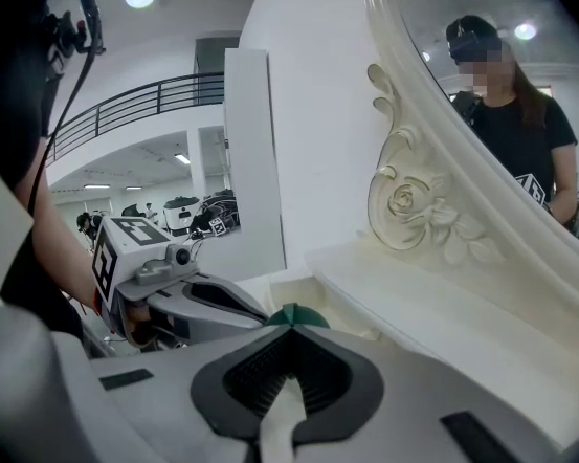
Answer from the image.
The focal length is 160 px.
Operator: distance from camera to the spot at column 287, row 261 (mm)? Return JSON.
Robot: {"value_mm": 992}
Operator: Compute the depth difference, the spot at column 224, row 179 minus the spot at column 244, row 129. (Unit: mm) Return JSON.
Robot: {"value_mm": 3022}
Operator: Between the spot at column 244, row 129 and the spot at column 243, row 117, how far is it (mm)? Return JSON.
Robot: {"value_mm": 68}
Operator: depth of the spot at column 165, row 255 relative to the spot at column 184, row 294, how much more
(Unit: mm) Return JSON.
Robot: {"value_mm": 23}
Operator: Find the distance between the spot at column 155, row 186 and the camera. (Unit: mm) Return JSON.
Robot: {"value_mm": 3478}
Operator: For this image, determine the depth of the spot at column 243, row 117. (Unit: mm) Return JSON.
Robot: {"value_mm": 774}
